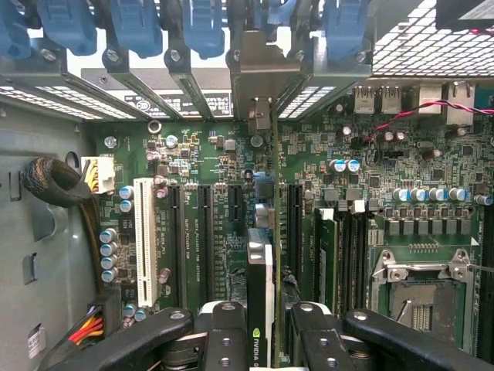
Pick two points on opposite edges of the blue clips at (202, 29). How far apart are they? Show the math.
Real size ≈ 1.1 cm
Edges: (184, 30), (222, 28)
Size in pixels = √((222 - 184)² + (30 - 28)²) = 38 px
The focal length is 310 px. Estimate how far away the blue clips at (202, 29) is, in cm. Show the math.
Distance = focal length · real size / size in pixels = 310 · 1.1 / 38 = 9.0 cm
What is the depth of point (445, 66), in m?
0.156
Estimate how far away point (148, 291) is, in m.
0.202
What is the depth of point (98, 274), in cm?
20.9
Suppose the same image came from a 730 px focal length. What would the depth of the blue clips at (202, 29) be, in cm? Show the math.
Distance = focal length · real size / size in pixels = 730 · 1.1 / 38 = 21.1 cm
